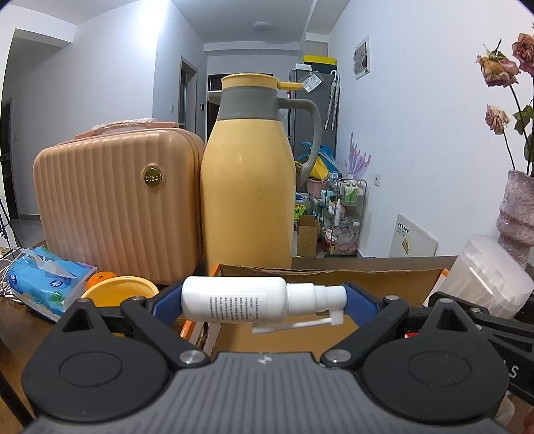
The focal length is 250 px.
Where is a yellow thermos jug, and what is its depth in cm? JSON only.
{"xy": [247, 171], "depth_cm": 30.2}
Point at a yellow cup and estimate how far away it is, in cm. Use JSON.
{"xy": [112, 291], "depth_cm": 24.0}
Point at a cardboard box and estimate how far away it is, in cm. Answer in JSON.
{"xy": [308, 228], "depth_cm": 202.7}
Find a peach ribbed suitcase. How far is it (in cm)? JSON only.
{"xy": [119, 198], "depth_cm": 29.8}
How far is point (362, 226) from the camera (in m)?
1.906
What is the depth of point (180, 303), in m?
0.125
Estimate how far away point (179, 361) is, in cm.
5.6
